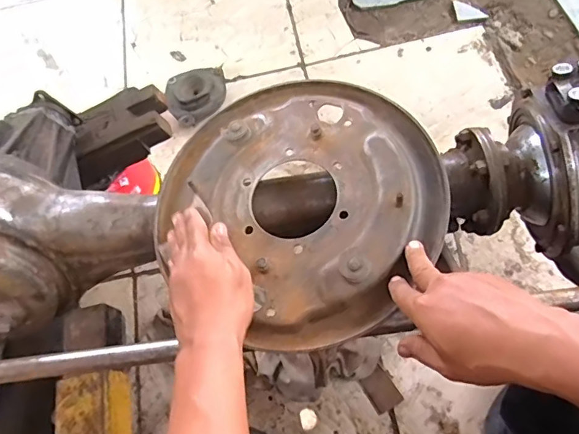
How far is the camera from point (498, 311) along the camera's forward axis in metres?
0.31

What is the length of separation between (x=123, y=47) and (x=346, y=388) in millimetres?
875

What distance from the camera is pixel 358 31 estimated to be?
1014mm

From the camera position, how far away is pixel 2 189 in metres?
0.51

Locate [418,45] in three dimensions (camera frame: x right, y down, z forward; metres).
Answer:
(0.276, -0.367, 0.968)

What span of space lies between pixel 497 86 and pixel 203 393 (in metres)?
0.84

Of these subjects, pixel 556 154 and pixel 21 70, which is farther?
pixel 21 70

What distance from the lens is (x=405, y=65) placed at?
3.159ft

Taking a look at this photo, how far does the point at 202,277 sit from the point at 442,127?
2.261 feet

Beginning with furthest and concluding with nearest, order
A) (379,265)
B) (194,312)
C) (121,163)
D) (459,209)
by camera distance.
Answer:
(121,163)
(459,209)
(379,265)
(194,312)

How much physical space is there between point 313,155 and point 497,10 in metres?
0.75

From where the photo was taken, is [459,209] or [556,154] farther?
[459,209]

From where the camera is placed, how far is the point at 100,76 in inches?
40.97

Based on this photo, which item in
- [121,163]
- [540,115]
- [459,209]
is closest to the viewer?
[540,115]

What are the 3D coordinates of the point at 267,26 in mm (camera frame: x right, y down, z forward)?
(-50, -432, 1036)

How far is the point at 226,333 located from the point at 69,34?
1.00 metres

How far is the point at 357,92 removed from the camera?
20.57 inches

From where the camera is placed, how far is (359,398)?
0.73 meters

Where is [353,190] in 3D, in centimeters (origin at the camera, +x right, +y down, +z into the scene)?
(6.6, -2.7, 47.1)

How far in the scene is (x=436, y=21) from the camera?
39.14 inches

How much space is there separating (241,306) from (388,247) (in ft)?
0.48

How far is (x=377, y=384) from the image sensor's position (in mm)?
731
